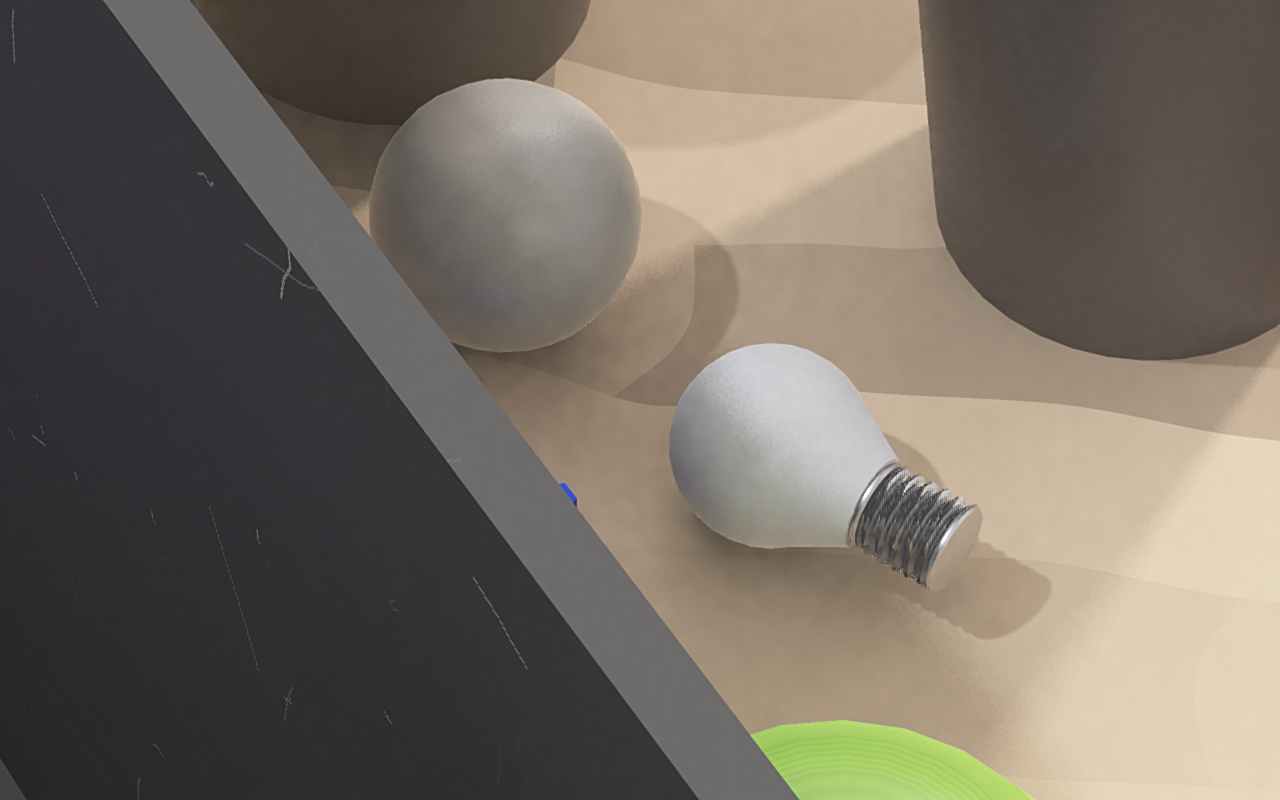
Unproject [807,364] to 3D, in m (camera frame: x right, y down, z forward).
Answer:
(0.023, -0.005, 0.572)

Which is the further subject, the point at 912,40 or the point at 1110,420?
the point at 912,40

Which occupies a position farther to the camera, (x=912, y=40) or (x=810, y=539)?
(x=912, y=40)

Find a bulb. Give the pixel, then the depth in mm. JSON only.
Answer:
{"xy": [809, 467], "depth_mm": 566}

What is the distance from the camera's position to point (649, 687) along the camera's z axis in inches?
12.08

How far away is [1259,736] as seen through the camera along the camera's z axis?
56.7 centimetres

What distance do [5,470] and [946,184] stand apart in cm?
18.3

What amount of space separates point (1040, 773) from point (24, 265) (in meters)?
0.197

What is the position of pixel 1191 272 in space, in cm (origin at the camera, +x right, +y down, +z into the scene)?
(7.9, -1.8, 58.8)

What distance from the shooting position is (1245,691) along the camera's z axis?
1.876 feet

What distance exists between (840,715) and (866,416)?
0.042 meters

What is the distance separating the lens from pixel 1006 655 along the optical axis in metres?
0.575

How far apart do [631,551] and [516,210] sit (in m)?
0.051

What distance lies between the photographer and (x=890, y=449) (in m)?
0.573

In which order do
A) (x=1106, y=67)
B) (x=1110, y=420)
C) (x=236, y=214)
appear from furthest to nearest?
(x=1110, y=420), (x=1106, y=67), (x=236, y=214)

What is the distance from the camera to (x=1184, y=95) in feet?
1.807

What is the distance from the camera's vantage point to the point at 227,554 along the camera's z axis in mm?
396

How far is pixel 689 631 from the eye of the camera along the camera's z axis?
577 mm
